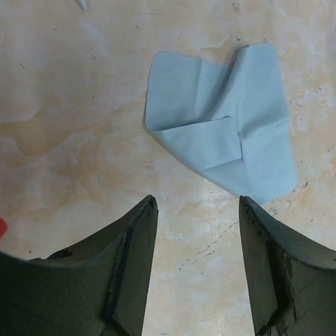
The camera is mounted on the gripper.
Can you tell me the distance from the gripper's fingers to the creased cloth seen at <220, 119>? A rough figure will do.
9 cm
